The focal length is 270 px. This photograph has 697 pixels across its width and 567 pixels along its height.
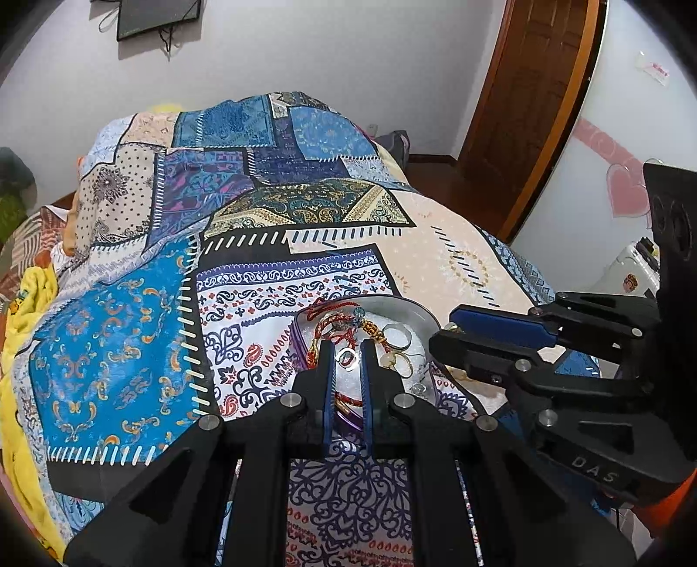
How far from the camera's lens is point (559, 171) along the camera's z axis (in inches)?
31.06

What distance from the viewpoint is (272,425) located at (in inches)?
2.66

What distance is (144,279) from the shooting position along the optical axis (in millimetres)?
195

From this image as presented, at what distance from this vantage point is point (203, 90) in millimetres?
910

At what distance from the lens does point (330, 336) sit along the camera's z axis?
15.9 centimetres

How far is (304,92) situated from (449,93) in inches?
43.09

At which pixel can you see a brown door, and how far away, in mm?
[522, 109], 1234 mm

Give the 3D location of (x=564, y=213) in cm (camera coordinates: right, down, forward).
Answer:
(89.3, -27.9, 81.8)

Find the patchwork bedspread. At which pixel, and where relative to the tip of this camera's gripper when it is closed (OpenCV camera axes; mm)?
[130, 349], offset (-174, 19, 24)

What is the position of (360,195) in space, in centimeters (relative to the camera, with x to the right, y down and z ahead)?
(1.3, -10.6, 32.0)

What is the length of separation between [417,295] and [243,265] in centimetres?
15.5

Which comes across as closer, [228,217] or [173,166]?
[228,217]

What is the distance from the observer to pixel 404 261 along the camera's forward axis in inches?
10.49

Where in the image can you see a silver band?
[399, 336]

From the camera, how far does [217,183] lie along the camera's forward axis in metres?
0.40

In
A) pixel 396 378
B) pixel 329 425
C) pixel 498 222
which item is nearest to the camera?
pixel 329 425

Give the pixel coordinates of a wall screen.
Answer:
(157, 17)

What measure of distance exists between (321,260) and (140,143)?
21.15 inches

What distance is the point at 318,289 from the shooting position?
0.22 meters

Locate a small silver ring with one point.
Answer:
(347, 357)

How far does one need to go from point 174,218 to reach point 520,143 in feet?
6.32

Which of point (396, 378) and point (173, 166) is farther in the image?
point (173, 166)

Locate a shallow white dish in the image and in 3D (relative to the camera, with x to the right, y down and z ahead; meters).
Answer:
[419,311], at (0.051, 0.022, 0.190)
